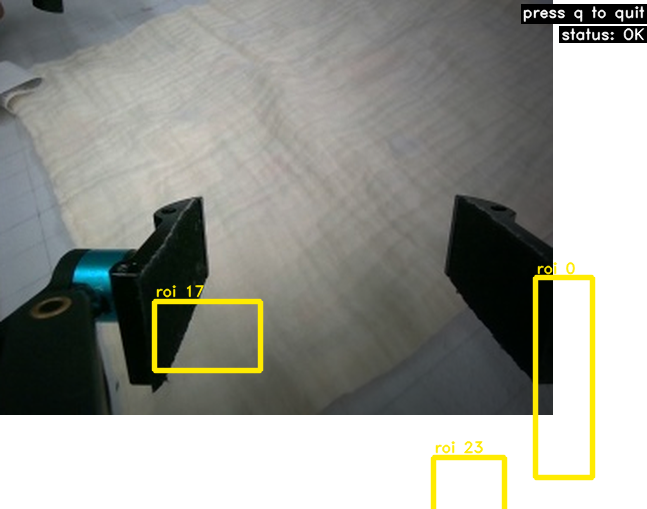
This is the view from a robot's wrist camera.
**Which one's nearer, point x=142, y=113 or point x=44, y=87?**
Point x=142, y=113

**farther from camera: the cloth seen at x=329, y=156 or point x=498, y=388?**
The cloth seen at x=329, y=156

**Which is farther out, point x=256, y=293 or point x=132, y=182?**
Point x=132, y=182

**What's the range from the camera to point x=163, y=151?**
20.2 cm

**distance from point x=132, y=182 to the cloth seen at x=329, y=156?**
9.9 cm

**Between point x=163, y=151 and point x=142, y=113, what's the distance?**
4.1 cm

